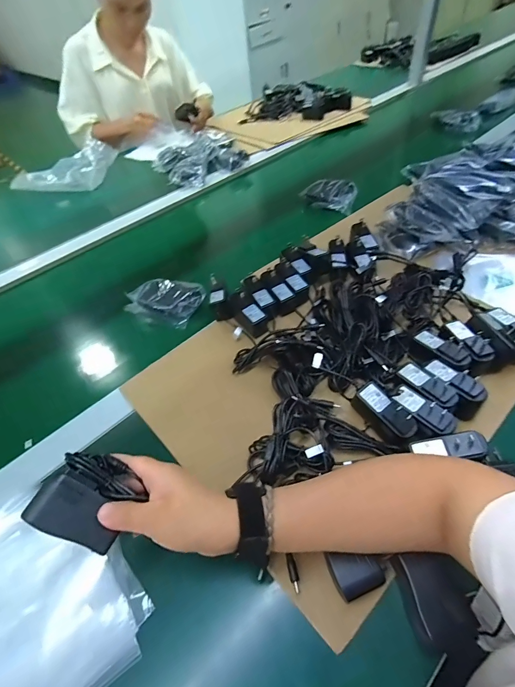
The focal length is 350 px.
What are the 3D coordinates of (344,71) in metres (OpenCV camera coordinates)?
(0.411, -1.290, 1.658)

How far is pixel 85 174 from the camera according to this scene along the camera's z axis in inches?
38.17

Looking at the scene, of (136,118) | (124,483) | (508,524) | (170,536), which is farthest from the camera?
(136,118)

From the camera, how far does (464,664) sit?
0.29 meters

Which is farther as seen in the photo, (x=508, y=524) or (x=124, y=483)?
(x=124, y=483)

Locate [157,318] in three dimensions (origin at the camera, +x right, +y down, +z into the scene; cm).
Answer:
(-17.5, -4.4, 61.3)

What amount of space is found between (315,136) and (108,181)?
27.47 inches

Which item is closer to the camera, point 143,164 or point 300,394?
point 300,394

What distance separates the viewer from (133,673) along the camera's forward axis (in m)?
0.30

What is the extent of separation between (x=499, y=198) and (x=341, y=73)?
1486mm

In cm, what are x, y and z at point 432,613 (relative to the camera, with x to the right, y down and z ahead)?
(15.2, 23.4, 30.3)

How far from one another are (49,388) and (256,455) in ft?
2.75

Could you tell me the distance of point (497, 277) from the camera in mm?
579

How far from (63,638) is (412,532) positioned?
0.33 metres

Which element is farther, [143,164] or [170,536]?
[143,164]

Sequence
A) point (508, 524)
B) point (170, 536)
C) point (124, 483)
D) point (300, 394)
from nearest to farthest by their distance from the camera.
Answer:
point (508, 524), point (170, 536), point (124, 483), point (300, 394)

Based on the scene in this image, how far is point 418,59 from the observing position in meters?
1.31

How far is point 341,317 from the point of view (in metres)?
0.50

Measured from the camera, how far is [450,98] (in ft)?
5.26

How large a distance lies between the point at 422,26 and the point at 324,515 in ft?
5.54

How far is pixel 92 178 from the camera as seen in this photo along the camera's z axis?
980 mm

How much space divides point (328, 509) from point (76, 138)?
53.74 inches

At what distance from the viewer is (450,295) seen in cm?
52.8
